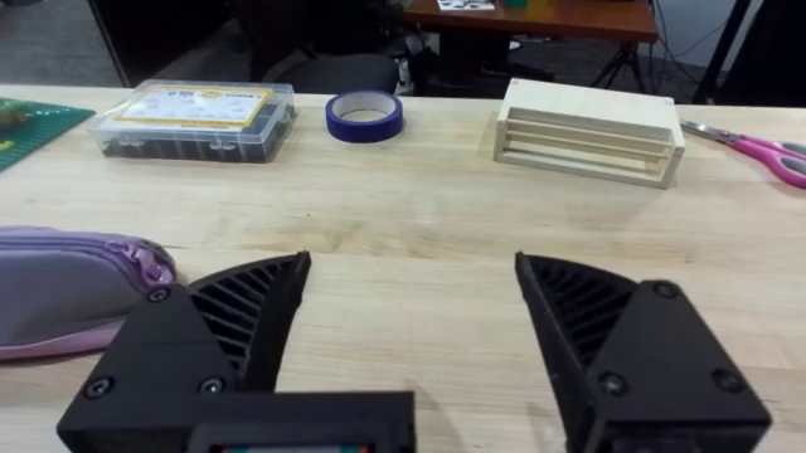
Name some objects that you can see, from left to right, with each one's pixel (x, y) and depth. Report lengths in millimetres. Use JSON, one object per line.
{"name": "green cutting mat", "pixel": [45, 122], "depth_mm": 579}
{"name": "purple pencil case", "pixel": [62, 292], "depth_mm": 293}
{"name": "clear plastic organizer box", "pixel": [213, 121], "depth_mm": 511}
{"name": "black office chair", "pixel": [273, 29], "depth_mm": 1647}
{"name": "blue tape roll", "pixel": [377, 131], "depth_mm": 540}
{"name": "brown wooden desk", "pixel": [413, 237], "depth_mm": 421}
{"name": "brown wooden desk", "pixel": [470, 40], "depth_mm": 2048}
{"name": "wooden box", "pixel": [611, 135], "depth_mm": 483}
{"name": "pink scissors", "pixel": [787, 160], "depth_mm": 495}

